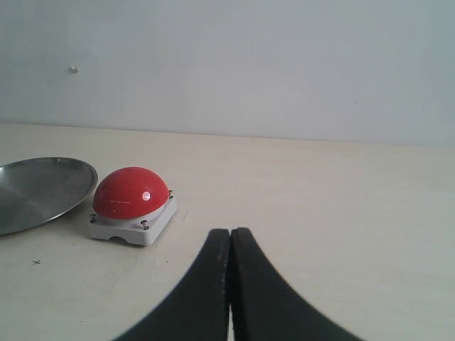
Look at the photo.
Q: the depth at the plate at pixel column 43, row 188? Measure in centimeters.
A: About 53.7cm.
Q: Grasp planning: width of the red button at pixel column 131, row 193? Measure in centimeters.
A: About 10.2cm.
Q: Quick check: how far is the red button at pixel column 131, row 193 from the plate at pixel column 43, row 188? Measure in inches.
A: About 8.4in.
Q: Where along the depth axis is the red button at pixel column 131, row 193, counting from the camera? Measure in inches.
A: About 16.0in.
